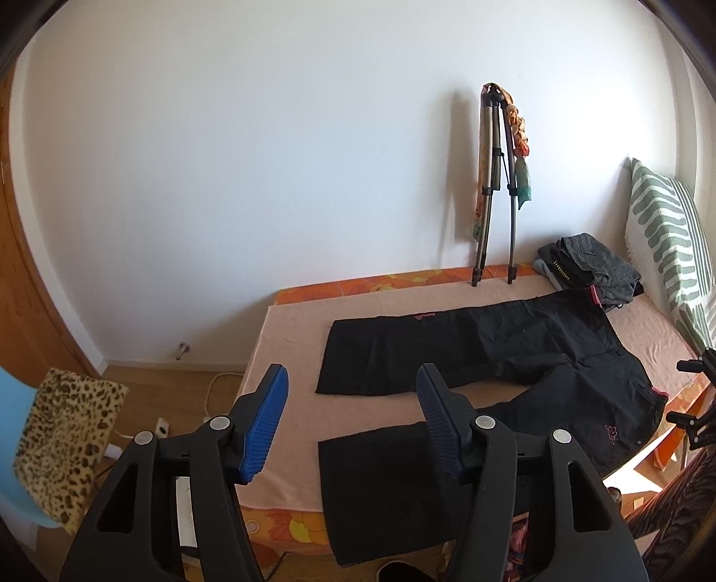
Q1. Would you say the black pants at column 514, row 354 lies more than 80 cm from where the camera is? Return JSON.
A1. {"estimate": false}

Q2. Would you say the bed at column 295, row 340 lies more than 24 cm from where the camera is? Return JSON.
A2. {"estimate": true}

Q3. Would you say point column 460, row 198 lies more than 100 cm from where the camera is? Return JSON.
A3. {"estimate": false}

Q4. Would you say point column 522, row 399 lies more than 65 cm from where the camera is? Return JSON.
A4. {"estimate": false}

